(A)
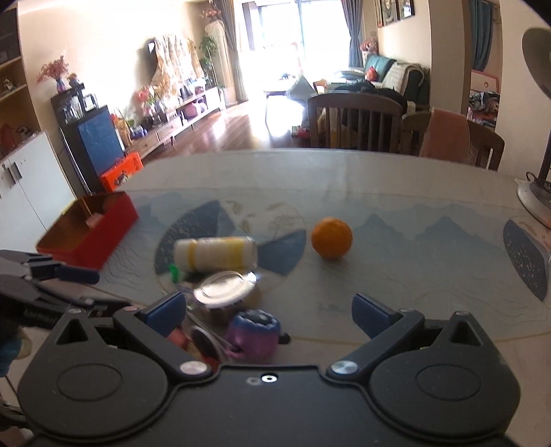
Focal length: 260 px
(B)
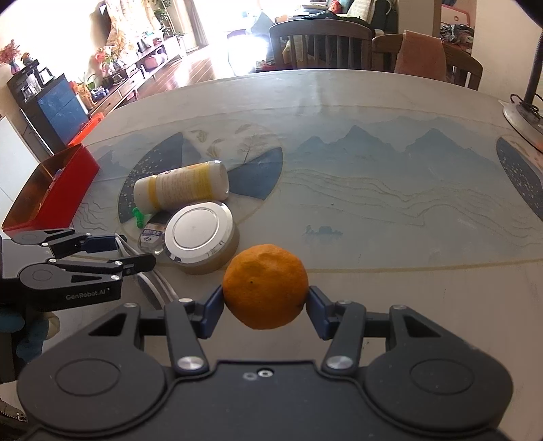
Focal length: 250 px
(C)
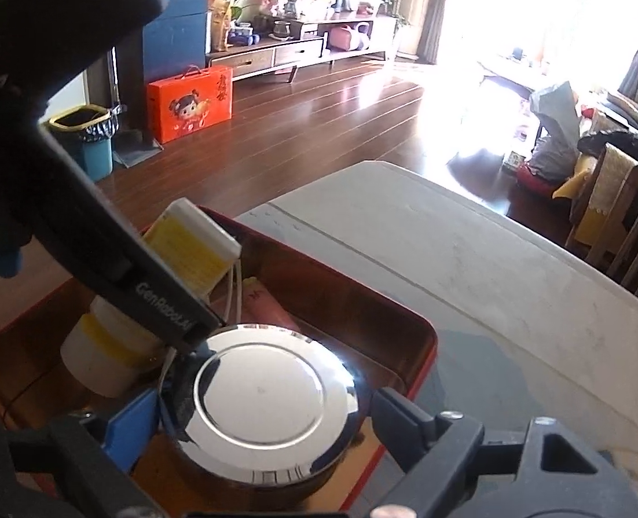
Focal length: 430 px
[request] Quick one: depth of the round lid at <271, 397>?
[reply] 133 mm
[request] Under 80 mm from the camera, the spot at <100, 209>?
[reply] no
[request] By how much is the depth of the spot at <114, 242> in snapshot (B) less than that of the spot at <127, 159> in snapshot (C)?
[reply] 1526 mm
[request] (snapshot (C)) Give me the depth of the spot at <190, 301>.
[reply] 147 mm
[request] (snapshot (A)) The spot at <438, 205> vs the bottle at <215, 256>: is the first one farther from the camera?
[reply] yes
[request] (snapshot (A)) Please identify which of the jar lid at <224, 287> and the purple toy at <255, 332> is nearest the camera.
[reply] the purple toy
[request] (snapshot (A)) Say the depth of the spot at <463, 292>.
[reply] 256 mm
